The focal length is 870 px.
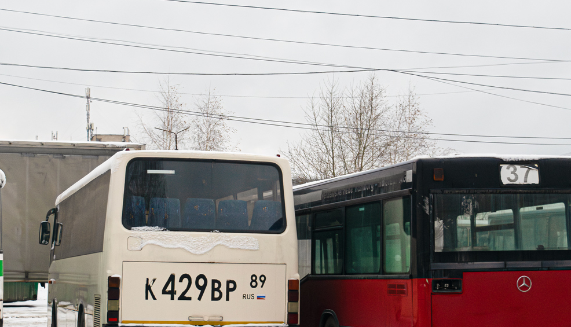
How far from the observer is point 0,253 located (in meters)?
9.65

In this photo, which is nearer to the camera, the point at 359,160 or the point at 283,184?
the point at 283,184

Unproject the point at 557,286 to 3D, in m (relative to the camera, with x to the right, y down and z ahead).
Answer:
(2.98, 1.34, 9.44)

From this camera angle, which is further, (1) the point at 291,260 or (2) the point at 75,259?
(2) the point at 75,259

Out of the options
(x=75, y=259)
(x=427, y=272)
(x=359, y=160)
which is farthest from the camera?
(x=359, y=160)

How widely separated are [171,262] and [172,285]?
0.88 feet

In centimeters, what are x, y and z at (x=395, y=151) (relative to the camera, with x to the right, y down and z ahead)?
(461, -51, 3657)

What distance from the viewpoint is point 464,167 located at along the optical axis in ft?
31.2

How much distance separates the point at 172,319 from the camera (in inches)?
400

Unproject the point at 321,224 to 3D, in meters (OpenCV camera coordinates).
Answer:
(0.52, 0.87, 12.43)

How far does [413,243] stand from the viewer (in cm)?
931

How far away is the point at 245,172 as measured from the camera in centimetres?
1072

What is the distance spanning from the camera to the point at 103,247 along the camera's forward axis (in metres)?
10.3

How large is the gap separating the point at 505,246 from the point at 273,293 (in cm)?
285

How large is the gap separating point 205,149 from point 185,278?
3388 cm

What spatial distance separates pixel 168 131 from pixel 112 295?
112 ft

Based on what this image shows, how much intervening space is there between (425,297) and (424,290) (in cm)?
7

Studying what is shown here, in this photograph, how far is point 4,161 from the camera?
1859 cm

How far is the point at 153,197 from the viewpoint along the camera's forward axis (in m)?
10.3

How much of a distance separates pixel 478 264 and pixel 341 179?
3.05m

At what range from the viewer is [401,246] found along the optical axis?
9630mm

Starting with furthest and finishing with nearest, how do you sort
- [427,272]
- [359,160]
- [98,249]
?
[359,160]
[98,249]
[427,272]

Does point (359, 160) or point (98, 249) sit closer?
point (98, 249)
